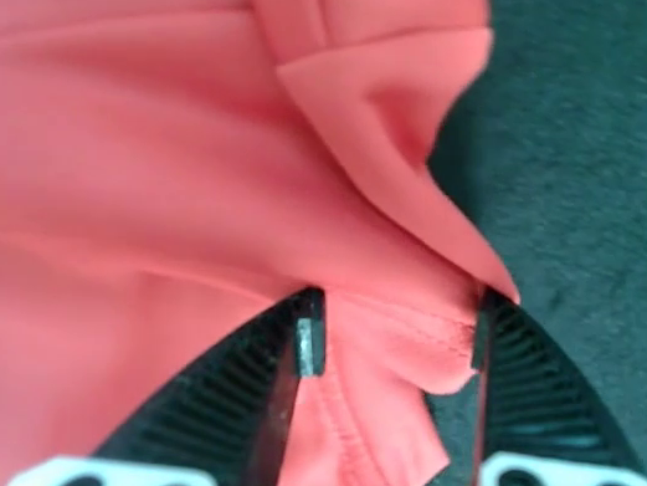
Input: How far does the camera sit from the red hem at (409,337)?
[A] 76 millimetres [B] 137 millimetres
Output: B
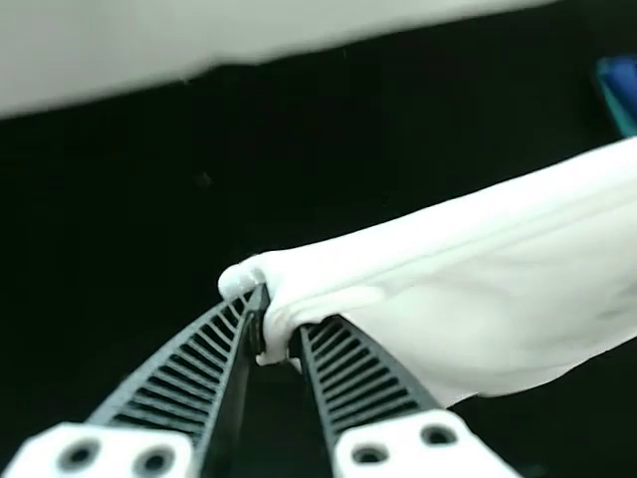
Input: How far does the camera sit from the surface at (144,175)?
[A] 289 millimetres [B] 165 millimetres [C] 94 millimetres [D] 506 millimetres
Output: D
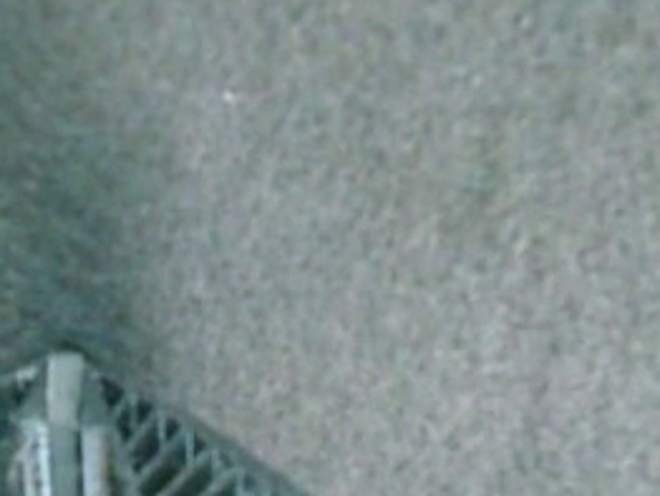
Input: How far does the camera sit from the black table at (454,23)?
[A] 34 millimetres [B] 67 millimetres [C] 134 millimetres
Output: C
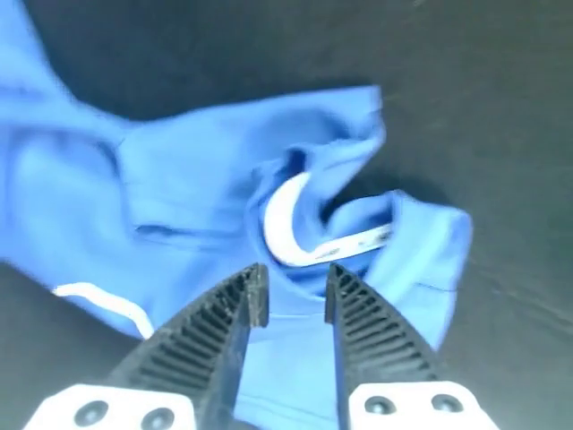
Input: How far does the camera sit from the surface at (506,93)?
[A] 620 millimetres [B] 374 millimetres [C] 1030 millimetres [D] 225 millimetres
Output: D
